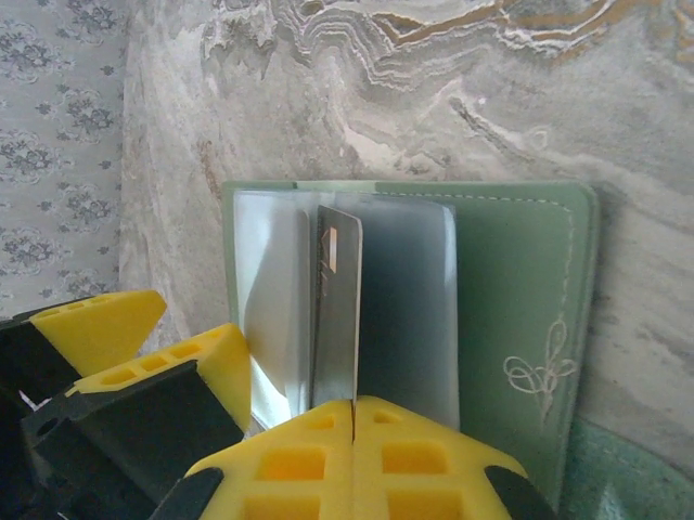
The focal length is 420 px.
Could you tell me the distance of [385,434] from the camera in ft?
0.242

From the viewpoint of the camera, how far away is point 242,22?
0.656 ft

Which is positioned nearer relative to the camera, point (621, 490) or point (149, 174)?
point (621, 490)

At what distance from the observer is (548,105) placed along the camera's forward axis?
3.14 inches

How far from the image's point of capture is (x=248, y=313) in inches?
7.06

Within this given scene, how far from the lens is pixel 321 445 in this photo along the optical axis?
2.78 inches

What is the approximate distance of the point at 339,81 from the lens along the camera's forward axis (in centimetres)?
13.5

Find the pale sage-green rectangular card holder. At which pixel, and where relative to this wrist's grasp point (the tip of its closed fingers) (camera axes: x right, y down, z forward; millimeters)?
[521,294], offset (32, -29, -11)

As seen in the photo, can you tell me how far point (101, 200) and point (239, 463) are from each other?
1.946 feet

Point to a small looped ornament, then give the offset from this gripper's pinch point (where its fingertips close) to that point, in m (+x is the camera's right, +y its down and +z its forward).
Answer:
(539, 374), offset (0.035, -0.014, -0.014)

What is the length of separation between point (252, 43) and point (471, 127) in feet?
0.453

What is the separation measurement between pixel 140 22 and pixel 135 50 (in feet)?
0.107

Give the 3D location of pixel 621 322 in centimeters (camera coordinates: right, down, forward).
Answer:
(4.6, 1.0, 7.0)

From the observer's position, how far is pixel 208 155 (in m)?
0.242

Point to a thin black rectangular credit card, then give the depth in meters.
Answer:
[338,315], 0.104 meters

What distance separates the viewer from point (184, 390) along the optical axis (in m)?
0.138

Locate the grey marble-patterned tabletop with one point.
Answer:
(652,142)

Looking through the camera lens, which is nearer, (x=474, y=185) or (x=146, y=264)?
(x=474, y=185)

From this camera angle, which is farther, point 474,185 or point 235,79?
point 235,79

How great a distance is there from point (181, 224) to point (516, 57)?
257 millimetres

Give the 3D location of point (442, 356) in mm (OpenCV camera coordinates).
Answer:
(20, 20, 88)
